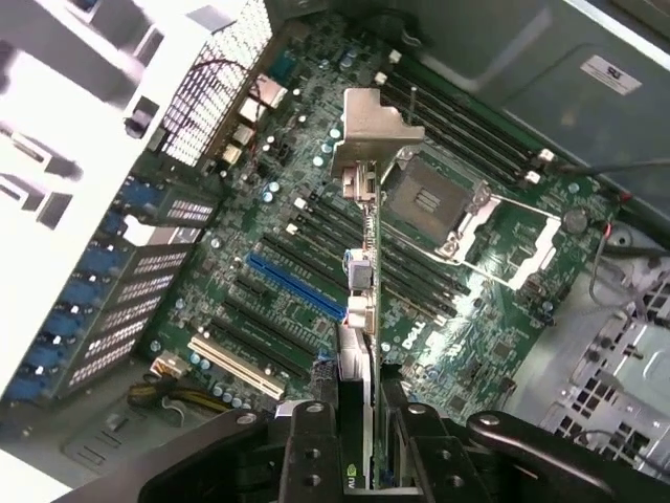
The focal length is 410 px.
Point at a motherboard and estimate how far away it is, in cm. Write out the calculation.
Pixel: (252, 313)
Opposite edges: (216, 170), (528, 352)
Size in the image = √((528 − 216)² + (352 − 170)²) = 361 px
True size ≈ 29.9 cm
Depth = focal length × true size ÷ size in the image = 410 × 29.9 ÷ 361 = 34.0 cm
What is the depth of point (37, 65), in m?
0.344
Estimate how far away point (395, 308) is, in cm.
34.5
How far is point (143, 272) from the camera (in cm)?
26.4
